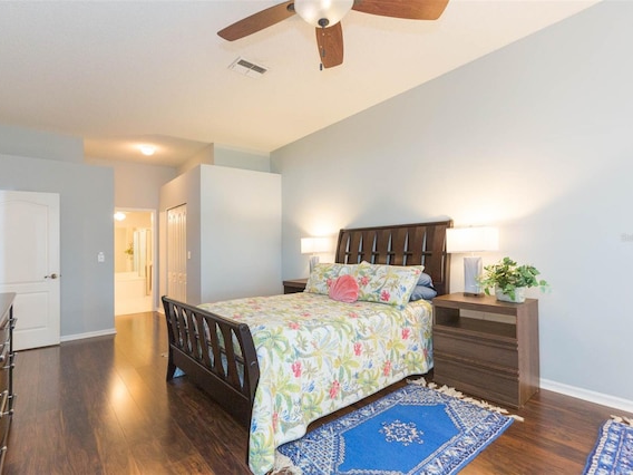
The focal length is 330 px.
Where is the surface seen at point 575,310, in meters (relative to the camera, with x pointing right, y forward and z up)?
(2.02, 2.69, -0.57)

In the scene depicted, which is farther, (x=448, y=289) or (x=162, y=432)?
(x=448, y=289)

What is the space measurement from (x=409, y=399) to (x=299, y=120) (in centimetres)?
363

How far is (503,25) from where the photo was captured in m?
2.75

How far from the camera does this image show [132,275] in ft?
28.7

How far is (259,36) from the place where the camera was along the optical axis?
2733 mm

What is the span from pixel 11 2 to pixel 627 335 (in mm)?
4894

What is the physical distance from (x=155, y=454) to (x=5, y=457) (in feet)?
2.87

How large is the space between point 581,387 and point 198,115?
475 cm

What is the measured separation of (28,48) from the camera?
2.72m

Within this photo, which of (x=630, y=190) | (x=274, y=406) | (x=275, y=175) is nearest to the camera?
(x=274, y=406)

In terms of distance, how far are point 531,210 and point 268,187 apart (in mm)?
3799

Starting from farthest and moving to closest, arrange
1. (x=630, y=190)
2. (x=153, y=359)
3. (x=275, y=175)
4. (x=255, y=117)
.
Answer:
(x=275, y=175), (x=255, y=117), (x=153, y=359), (x=630, y=190)

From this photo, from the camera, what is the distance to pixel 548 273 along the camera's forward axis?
283 cm

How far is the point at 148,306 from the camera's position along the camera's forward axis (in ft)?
23.1

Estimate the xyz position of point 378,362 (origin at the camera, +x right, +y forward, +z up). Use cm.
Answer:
(48, 264, -98)

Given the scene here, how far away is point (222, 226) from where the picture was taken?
4.99 metres

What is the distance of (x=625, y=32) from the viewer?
8.13 ft

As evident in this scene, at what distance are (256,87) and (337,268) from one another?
215 centimetres

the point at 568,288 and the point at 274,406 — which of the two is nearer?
the point at 274,406

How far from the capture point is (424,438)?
2.08 meters

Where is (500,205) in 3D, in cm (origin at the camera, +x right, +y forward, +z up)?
(167, 310, 29)
